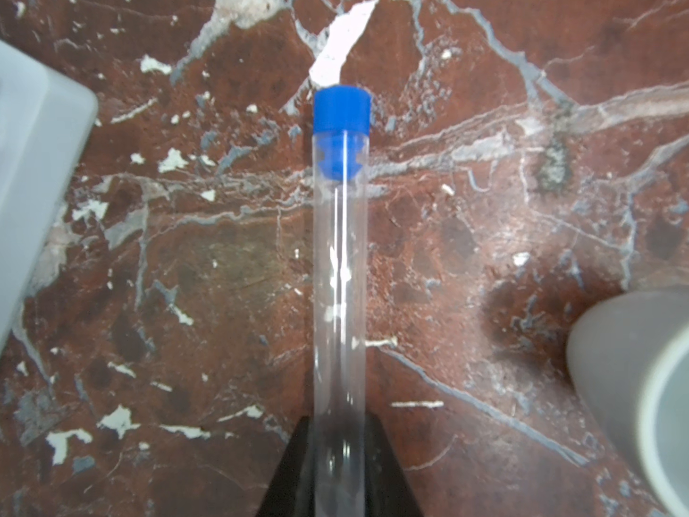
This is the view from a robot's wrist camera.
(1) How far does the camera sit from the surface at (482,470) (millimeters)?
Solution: 97 millimeters
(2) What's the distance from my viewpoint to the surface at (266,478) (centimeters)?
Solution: 10.3 centimeters
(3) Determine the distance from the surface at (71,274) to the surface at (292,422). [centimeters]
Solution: 8.6 centimeters
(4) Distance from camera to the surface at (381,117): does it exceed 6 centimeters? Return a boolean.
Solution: true
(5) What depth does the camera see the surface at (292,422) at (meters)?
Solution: 0.101 meters
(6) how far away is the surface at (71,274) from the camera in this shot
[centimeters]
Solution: 10.5 centimeters
